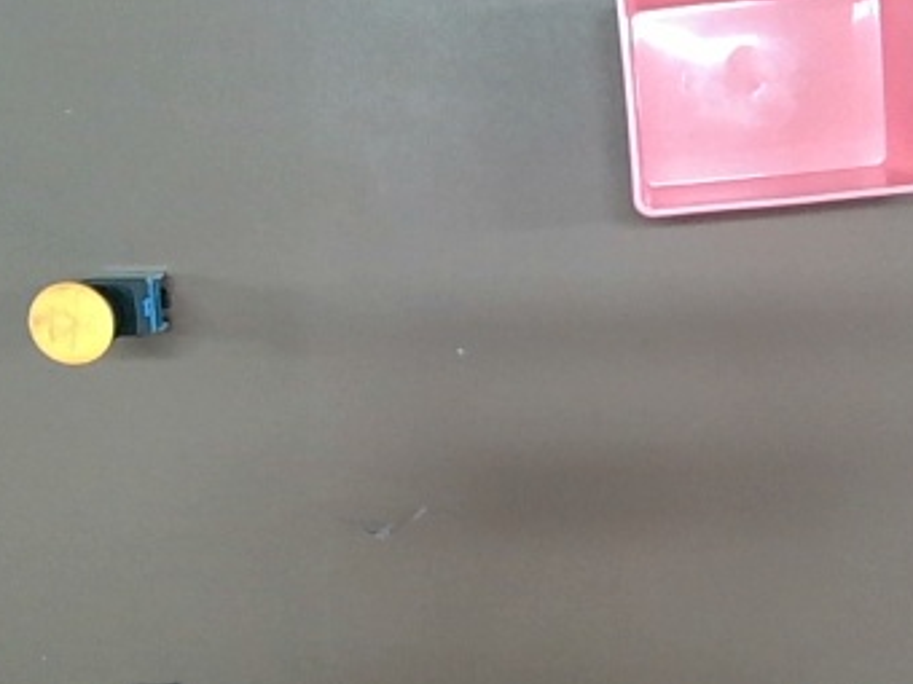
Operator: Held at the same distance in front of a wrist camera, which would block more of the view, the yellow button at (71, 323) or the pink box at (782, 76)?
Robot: the pink box
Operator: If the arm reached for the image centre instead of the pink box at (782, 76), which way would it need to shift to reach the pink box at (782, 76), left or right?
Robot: right
